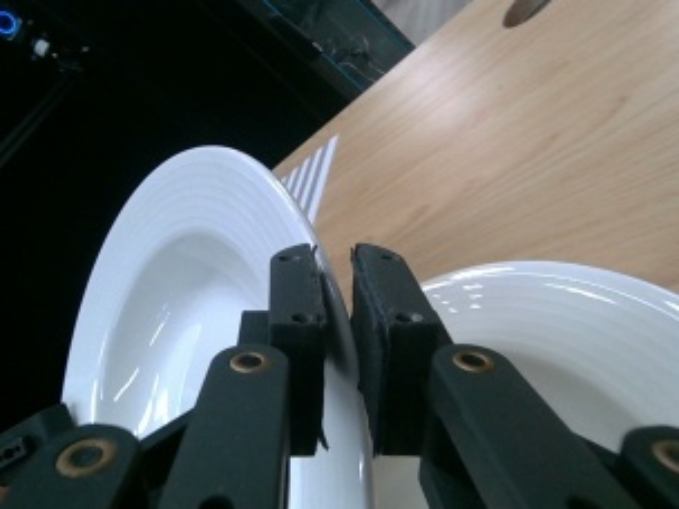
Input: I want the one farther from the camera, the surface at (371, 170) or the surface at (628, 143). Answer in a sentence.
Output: It would be the surface at (371, 170).
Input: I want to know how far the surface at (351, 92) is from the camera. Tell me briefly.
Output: Estimated at 1605 mm.
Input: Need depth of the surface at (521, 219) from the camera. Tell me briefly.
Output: 248 mm or so.
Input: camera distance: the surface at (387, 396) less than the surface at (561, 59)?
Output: Yes.
